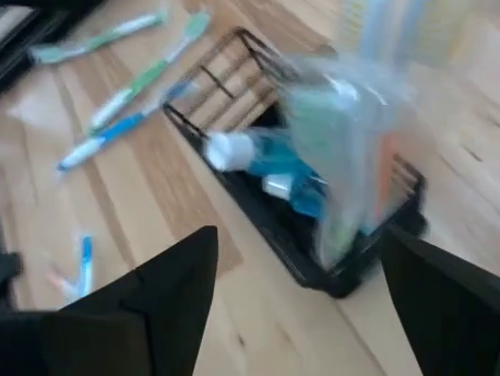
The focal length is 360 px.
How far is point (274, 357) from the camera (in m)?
0.252
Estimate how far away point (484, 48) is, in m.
0.267
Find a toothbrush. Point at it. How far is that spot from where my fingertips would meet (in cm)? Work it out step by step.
Where the fingertips would meet: pixel (301, 241), depth ≈ 10.9 cm
Toothbrush: pixel (199, 21), depth ≈ 38.5 cm
Ahead = object depth - fingertip depth = 38.5 - 10.9 = 27.6 cm
Right of the fingertips ≈ -8.4 cm
Down from the fingertips ≈ -19.2 cm
Total distance = √(ahead² + right² + down²) = √(27.6² + (-8.4)² + (-19.2)²) = 34.7 cm
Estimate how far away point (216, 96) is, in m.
0.347
